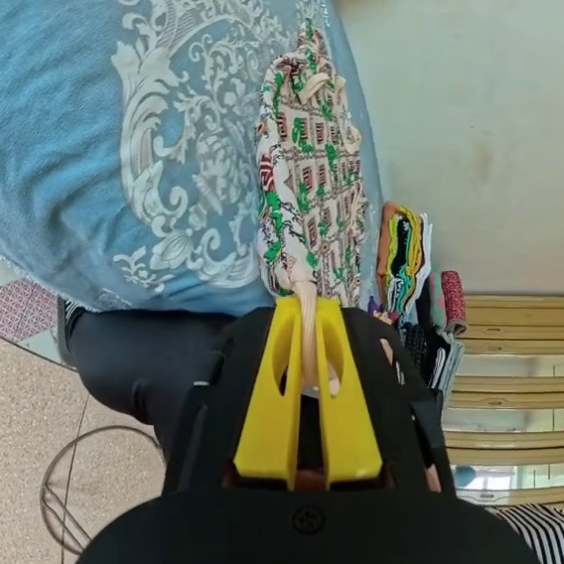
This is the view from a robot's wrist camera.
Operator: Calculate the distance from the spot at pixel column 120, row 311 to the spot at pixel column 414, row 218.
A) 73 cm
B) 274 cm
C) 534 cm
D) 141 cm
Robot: D)
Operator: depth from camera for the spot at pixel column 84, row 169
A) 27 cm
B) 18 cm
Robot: B)
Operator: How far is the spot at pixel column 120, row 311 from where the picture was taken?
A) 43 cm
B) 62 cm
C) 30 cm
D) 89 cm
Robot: A)
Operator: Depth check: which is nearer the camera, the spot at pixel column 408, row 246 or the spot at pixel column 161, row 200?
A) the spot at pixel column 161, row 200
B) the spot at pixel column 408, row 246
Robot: A)
